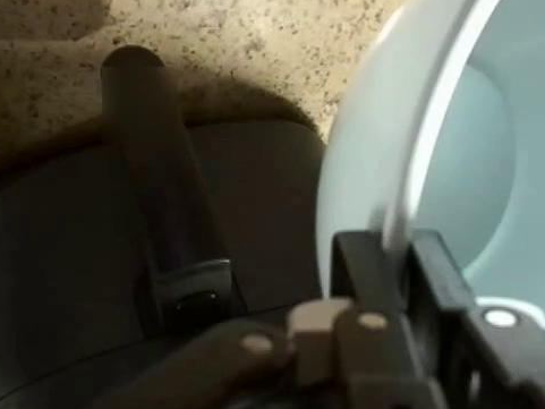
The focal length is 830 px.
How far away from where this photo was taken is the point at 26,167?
1.539 feet

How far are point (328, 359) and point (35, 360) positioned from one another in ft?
0.950

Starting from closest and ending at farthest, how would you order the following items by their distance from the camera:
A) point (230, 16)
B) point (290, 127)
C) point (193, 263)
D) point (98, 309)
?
point (193, 263)
point (98, 309)
point (230, 16)
point (290, 127)

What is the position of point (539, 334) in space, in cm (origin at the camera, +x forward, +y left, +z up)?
(12.8, -4.0, -2.0)

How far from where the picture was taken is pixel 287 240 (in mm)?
428

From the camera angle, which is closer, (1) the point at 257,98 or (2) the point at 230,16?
(2) the point at 230,16

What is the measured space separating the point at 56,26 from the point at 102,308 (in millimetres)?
149

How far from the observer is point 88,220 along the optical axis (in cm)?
43.0

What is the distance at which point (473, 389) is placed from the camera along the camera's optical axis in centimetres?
12.8

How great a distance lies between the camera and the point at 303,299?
1.333ft

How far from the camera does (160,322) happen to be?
15.03 inches

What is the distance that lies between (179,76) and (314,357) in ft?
1.206

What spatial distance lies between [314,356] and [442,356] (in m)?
0.026

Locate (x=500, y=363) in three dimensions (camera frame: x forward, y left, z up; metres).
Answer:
(0.117, -0.032, -0.022)

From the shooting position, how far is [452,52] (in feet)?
0.509

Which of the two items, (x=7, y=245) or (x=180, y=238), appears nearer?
(x=180, y=238)

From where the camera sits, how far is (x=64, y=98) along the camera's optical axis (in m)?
0.462

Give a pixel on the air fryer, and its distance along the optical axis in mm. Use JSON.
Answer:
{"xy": [34, 286], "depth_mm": 411}
